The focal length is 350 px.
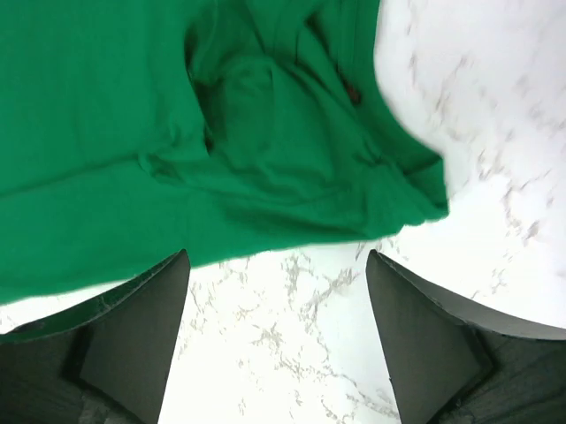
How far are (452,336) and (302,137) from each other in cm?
19.9

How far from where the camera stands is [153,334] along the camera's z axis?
0.11 m

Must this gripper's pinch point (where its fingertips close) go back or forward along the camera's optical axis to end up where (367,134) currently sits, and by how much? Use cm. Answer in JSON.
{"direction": "forward", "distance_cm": 8.8}

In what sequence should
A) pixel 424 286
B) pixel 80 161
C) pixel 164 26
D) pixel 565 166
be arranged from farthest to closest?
pixel 80 161 → pixel 164 26 → pixel 565 166 → pixel 424 286

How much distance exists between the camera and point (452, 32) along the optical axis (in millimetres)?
225

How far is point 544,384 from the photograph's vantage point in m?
0.05

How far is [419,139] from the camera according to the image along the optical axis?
0.24 m

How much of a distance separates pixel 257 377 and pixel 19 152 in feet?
1.02

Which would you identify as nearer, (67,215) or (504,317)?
(504,317)

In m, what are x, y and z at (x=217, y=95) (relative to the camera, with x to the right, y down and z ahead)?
(-0.048, -0.090, 0.264)

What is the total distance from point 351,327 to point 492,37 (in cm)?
23.5

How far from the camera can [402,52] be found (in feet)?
0.77

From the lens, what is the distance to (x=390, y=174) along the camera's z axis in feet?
0.74

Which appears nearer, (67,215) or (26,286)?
(67,215)

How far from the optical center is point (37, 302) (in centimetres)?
36.7

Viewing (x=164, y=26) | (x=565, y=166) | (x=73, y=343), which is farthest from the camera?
(x=164, y=26)

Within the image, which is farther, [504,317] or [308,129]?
[308,129]

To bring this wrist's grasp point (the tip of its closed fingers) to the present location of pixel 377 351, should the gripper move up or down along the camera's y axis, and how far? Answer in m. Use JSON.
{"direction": "down", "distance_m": 0.097}

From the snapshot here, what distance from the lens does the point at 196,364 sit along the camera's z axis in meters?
0.34

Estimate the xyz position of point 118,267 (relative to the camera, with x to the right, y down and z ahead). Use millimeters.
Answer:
(-155, 52, 328)

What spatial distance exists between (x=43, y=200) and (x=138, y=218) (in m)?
0.10

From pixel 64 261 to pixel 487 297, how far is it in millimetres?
384

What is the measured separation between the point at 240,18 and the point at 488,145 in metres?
0.20

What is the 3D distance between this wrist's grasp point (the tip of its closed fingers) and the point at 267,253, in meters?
0.14

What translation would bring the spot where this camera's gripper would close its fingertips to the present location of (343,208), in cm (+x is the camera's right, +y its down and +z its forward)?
(4.7, -2.4, 10.5)

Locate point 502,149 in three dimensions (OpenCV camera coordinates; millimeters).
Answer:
(152, -43, 235)

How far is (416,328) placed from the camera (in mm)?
96
